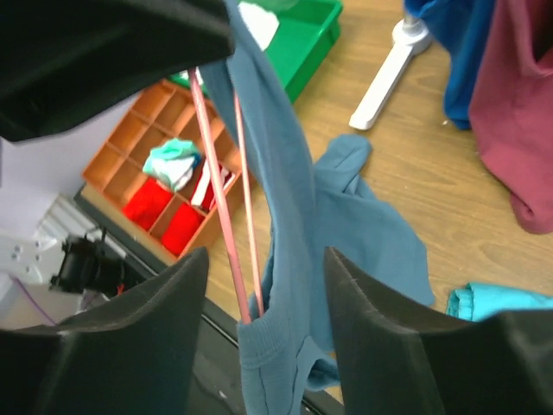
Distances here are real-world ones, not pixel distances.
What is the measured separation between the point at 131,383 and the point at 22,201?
2.745ft

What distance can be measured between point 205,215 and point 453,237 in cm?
36.0

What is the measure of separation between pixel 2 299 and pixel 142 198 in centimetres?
43.9

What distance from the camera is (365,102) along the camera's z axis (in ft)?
1.74

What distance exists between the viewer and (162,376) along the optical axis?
90mm

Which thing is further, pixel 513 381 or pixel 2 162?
pixel 2 162

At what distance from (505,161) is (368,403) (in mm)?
448

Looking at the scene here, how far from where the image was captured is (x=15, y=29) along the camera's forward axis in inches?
3.81

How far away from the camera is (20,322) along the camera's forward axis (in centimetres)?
68.5

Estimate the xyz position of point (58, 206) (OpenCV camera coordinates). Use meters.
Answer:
(-0.505, -0.007, 0.769)

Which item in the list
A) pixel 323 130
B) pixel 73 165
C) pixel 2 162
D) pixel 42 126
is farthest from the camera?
pixel 73 165

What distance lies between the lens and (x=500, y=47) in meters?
0.31

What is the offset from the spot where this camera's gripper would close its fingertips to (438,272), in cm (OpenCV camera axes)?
(20.9, 6.1, 28.0)

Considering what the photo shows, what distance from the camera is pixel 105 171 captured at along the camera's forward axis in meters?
0.71

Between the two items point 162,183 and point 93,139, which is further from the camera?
point 93,139

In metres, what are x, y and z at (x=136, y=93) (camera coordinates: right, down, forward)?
(-0.054, -0.043, 0.127)

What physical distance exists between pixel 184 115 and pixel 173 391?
0.66 meters

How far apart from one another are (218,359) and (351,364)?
45.8cm

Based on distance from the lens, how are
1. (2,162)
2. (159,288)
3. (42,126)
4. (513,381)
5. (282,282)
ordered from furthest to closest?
(2,162)
(282,282)
(42,126)
(159,288)
(513,381)

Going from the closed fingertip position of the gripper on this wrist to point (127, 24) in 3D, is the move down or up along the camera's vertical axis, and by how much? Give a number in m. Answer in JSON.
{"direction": "up", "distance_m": 0.077}

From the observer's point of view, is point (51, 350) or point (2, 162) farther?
point (2, 162)

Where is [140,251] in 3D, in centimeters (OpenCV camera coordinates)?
(-25.9, 7.8, 63.1)

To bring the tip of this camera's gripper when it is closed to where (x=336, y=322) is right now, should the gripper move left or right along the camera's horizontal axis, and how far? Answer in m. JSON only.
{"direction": "right", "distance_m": 0.026}

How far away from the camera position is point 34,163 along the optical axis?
28.02 inches

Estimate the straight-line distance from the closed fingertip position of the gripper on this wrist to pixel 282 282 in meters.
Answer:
0.03

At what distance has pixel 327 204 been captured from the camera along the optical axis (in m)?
0.48

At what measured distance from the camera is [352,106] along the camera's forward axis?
56.2cm
